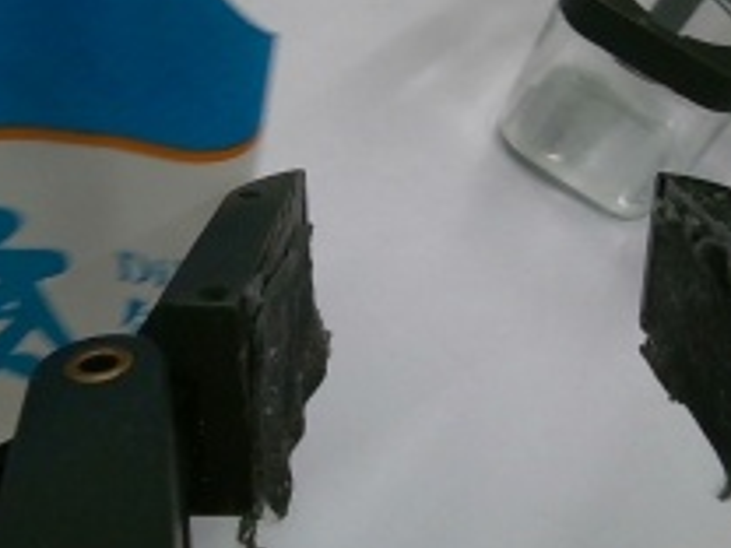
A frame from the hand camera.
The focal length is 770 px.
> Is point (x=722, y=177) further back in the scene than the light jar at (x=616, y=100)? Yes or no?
yes
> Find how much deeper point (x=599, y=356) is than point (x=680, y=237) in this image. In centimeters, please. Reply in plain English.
It's 16.2 cm deeper.
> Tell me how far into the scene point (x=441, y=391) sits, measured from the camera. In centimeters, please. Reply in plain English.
It's roughly 24.1 cm from the lens.
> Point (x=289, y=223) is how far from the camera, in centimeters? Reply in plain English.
Its depth is about 9.7 cm.
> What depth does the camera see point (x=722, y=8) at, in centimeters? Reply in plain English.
Close to 25.9 cm.
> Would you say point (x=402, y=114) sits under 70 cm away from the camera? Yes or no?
yes
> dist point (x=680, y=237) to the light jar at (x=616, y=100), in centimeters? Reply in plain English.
Roughly 17.1 cm.
